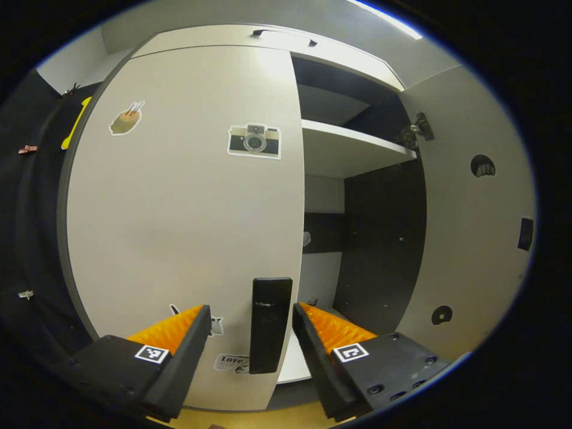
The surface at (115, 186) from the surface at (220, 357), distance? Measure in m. ~0.237 metres.
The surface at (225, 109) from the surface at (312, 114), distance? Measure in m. ~0.370 metres.
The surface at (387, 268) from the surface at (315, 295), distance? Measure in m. ~0.252 metres.
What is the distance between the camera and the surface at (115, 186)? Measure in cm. ~11.8 centimetres.
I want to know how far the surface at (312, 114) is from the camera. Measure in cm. ~44.5 centimetres.
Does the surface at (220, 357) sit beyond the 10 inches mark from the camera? No.
